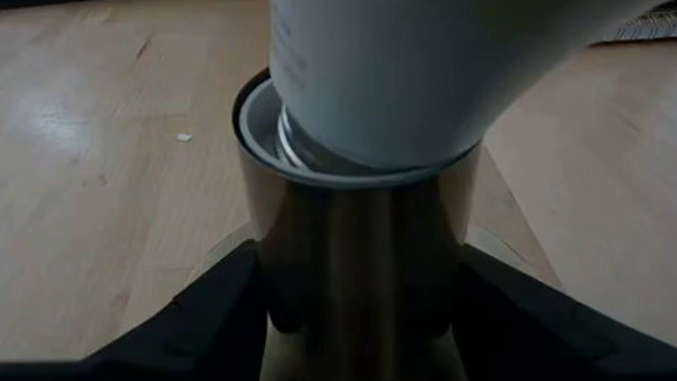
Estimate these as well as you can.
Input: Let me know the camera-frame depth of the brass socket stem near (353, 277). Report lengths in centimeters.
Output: around 7.6 centimeters
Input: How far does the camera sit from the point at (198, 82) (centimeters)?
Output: around 24.2 centimeters
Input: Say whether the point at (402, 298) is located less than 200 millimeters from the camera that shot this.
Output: yes
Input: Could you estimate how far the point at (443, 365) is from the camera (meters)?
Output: around 0.102 meters
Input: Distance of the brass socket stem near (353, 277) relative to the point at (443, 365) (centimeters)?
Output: around 4.0 centimeters
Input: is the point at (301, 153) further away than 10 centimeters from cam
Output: no
